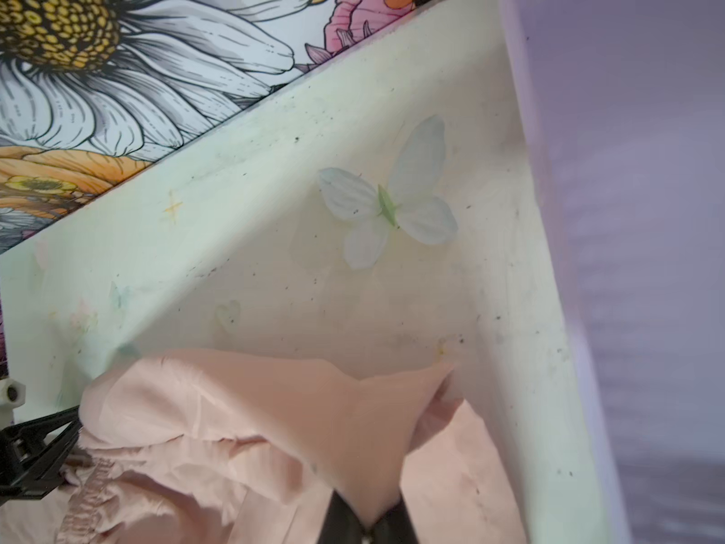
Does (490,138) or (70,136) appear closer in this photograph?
(490,138)

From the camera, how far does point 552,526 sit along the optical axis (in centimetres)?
17.7

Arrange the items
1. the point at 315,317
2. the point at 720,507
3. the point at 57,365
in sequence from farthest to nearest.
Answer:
the point at 57,365 > the point at 315,317 > the point at 720,507

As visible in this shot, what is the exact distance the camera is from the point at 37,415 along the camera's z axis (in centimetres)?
50.5

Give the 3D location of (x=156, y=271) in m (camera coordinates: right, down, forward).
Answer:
(-0.236, 0.001, 0.353)

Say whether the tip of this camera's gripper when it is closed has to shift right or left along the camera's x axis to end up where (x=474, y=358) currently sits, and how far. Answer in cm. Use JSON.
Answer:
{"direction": "right", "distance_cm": 7.4}

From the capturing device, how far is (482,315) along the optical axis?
19.7 cm

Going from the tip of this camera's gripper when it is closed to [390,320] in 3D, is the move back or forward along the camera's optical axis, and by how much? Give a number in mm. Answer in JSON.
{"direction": "forward", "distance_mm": 134}

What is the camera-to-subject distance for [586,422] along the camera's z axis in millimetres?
170

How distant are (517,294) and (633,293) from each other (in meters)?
0.06

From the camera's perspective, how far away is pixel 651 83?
6.27 inches

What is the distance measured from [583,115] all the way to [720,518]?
20.6cm

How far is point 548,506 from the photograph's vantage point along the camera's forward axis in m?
0.18

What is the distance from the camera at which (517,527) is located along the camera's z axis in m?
0.18

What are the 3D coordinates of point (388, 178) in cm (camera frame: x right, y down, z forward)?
(1.9, -6.3, 22.7)

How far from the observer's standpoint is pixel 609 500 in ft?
0.54

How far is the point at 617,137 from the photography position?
0.17 m

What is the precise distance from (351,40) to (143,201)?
28.6 cm

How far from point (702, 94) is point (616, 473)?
18.9 cm

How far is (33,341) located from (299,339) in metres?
0.55

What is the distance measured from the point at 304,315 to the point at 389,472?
0.631 ft

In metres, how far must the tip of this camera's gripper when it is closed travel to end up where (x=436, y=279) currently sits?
0.14

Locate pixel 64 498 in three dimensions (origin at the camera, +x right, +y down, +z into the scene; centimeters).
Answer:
(-41.4, 29.4, 41.2)

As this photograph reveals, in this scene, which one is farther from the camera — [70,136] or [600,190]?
[70,136]

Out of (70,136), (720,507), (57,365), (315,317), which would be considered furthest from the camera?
(57,365)

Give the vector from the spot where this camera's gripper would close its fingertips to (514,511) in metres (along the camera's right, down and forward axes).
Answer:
(0.093, 0.082, 0.087)

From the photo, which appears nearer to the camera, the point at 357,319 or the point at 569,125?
the point at 569,125
